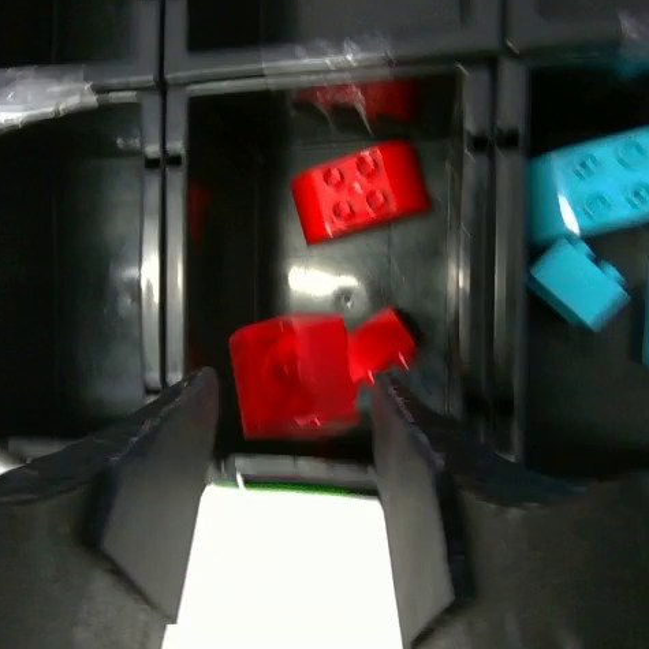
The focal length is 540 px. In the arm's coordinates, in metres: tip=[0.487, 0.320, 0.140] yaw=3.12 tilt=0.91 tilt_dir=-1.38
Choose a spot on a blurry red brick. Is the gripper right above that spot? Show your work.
Blurry red brick: at (286, 369)
Going straight down, the gripper lands at: (353, 362)
Gap right in the picture ≈ -0.027 m
Gap up in the picture ≈ -0.003 m
Picture right, in the arm's axes = (cos(yaw), sin(yaw)) = (cos(3.12), sin(3.12)) = (-1.000, 0.022)
Picture up, in the arm's axes = (-sin(yaw), cos(yaw)) = (-0.022, -1.000)
Move = gap right × picture right + gap up × picture up = -0.027 × (-1.000, 0.022) + (-0.003) × (-0.022, -1.000) = (0.027, 0.002) m
New position = tip + move = (0.487, 0.320) + (0.027, 0.002) = (0.514, 0.322) m
Distance to move = √(0.027² + 0.002²) = 0.027 m
Lined up (within 0.02 m)? 0.027 ≥ 0.02, so no
